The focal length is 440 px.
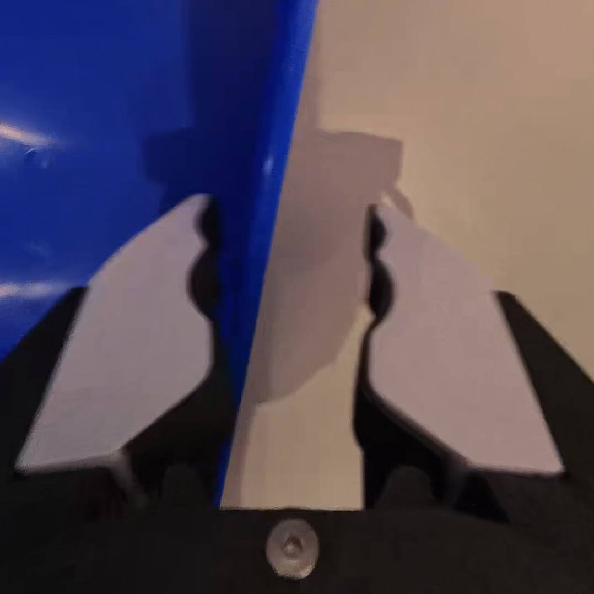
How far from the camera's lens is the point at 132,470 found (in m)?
0.065

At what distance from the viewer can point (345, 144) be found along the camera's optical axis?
0.178 meters

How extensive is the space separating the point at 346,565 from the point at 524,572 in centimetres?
1.9

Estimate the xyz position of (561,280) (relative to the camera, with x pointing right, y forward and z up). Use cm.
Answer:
(11.9, 20.0, 0.9)

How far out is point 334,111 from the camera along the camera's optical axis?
0.565 ft

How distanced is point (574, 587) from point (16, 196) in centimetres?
22.2

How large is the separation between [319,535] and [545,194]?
0.591 ft

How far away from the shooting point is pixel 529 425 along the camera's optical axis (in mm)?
69

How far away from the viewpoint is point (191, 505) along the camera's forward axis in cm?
5.9

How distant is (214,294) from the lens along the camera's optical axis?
4.13 inches

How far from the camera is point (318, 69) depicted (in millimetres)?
166

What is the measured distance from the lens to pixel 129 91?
0.171m

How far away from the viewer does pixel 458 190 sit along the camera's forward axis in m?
0.185

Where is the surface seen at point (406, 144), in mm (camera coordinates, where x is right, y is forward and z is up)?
(46, 177, 65)

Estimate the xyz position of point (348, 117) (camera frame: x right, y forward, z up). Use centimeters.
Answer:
(2.1, 17.3, 7.5)
